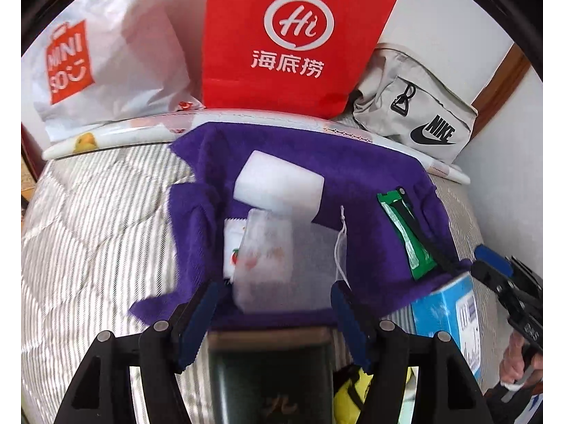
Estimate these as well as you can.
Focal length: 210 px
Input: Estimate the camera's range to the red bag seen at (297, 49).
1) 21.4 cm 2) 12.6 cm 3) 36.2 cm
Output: 1
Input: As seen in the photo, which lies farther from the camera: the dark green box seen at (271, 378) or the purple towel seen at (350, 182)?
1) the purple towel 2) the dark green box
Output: 1
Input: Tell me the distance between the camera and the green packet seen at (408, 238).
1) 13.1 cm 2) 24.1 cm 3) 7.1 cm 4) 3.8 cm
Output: 2
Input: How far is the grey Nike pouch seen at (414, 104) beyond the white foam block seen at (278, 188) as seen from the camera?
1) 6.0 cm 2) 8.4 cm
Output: 2
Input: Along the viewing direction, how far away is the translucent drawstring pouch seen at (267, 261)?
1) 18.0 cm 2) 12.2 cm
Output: 1
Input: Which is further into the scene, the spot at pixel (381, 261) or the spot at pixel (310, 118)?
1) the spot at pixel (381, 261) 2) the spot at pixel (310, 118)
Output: 2
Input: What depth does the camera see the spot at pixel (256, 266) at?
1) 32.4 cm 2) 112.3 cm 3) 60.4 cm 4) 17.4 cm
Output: 4
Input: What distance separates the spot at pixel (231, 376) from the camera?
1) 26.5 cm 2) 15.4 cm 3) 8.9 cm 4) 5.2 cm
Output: 3
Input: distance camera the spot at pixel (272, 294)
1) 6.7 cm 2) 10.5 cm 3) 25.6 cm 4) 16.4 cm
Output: 4
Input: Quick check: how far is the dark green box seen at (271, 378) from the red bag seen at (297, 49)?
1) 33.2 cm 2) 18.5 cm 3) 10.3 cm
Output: 1
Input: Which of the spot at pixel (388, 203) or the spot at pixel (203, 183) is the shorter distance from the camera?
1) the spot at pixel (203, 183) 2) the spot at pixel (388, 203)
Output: 1
